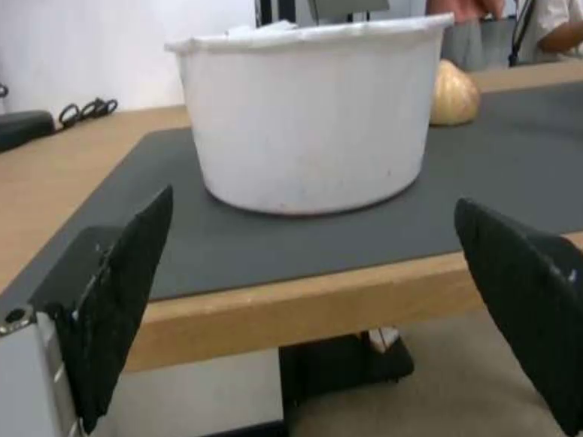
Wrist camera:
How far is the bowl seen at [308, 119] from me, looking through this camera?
About 24.0 cm.
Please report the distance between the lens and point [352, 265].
About 21.8 cm.
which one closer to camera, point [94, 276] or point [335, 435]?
Point [94, 276].
